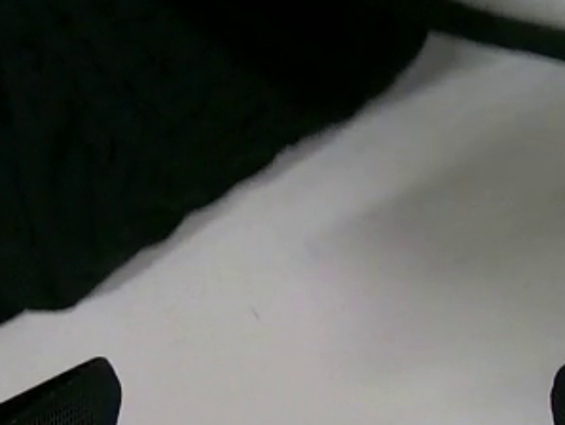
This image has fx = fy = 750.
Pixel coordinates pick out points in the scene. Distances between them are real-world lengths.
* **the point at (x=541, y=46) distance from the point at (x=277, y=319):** 121 millimetres
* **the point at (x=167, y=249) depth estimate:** 241 millimetres
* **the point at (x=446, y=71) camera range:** 168 millimetres
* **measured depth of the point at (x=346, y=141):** 190 millimetres
